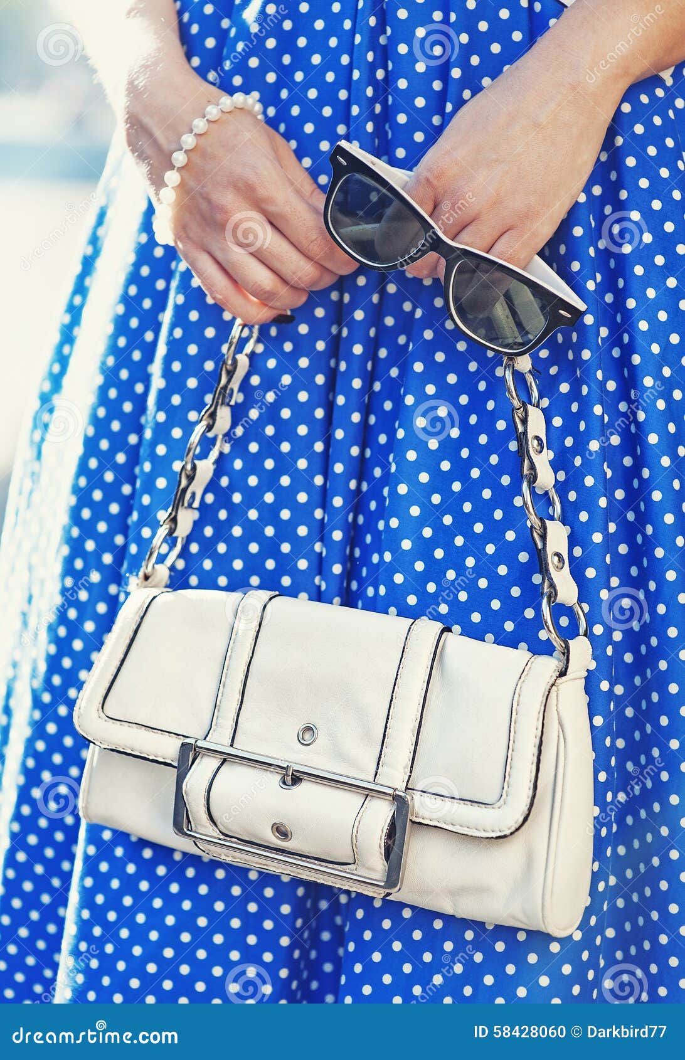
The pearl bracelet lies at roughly 58.5 centimetres from the camera.
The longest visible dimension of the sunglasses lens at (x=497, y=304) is 4.9 centimetres.
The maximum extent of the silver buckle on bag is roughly 11.1 centimetres.
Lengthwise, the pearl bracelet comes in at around 8.2 centimetres.
